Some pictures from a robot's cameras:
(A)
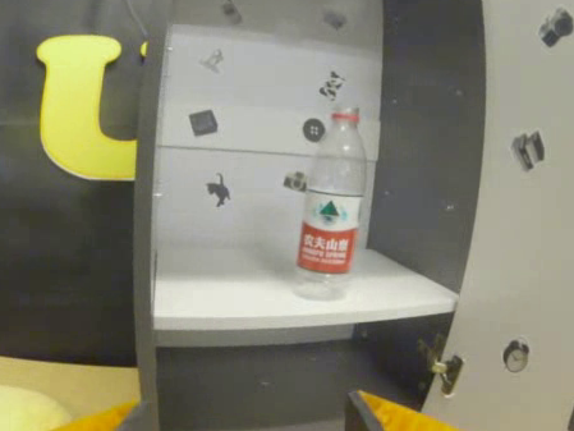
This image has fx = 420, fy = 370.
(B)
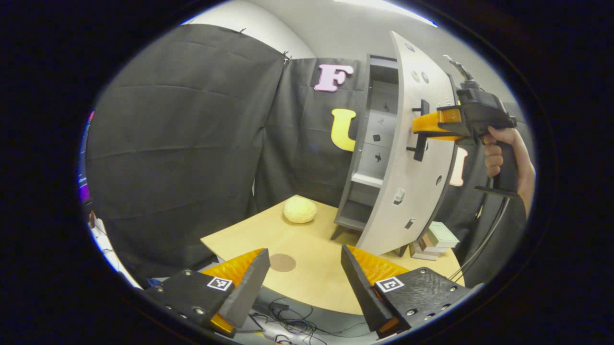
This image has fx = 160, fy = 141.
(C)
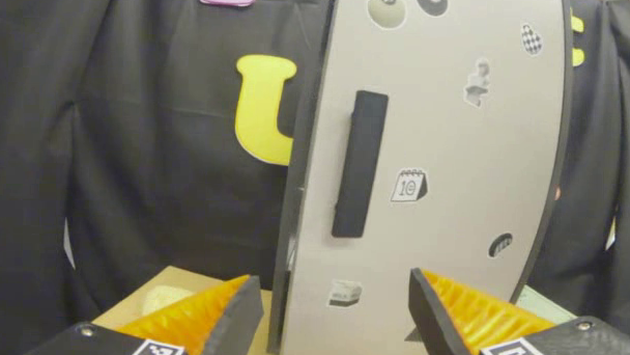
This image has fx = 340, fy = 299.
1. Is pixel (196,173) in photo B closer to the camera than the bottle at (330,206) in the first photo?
no
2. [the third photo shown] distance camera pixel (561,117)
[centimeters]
45.3cm
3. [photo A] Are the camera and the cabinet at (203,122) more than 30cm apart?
yes
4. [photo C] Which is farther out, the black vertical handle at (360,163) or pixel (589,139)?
pixel (589,139)
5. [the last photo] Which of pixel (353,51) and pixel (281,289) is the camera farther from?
pixel (281,289)
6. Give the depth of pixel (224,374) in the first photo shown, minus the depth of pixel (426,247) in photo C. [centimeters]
10.8cm
